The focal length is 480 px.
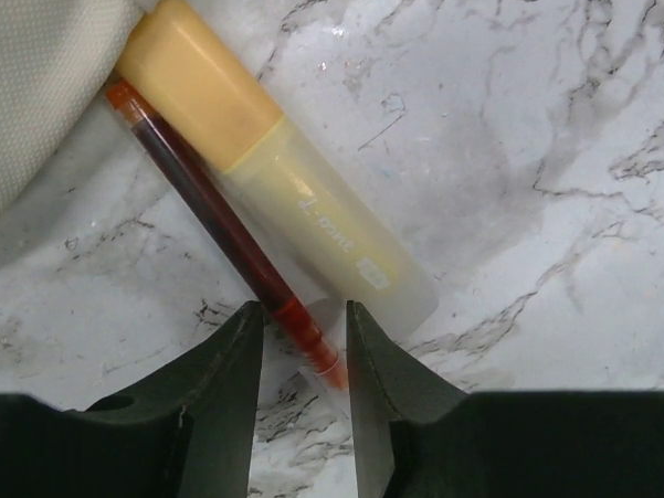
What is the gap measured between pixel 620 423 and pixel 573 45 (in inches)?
6.23

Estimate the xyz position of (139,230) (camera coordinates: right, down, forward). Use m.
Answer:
(-0.056, -0.005, 0.138)

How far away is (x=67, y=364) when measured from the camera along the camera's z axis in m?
0.14

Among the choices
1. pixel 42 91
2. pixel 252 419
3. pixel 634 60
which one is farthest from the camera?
pixel 634 60

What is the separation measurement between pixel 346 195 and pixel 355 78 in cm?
3.6

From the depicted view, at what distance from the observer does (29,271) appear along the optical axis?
0.13 metres

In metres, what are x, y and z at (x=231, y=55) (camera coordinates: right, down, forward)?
(-0.025, -0.048, 0.118)

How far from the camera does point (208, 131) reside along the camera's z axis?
4.72 inches

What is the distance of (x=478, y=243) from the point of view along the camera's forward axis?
16.7 centimetres

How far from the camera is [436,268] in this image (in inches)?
6.55

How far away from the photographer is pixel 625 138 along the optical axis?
0.17 metres

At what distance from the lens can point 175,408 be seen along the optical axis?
68 mm

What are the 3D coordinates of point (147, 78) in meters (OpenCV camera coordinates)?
(-0.044, -0.041, 0.114)

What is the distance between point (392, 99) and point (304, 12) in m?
0.04

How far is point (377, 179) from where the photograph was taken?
15.2 cm

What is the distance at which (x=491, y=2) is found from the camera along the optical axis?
14.6 cm

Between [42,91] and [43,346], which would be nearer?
[42,91]

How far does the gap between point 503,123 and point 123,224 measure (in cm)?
12.3

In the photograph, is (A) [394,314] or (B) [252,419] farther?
(A) [394,314]

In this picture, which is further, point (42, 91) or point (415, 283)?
point (415, 283)

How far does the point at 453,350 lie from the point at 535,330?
0.04 metres

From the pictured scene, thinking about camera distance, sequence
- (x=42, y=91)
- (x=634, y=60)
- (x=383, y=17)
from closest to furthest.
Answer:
(x=42, y=91) → (x=383, y=17) → (x=634, y=60)

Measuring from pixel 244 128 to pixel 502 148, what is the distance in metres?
0.09
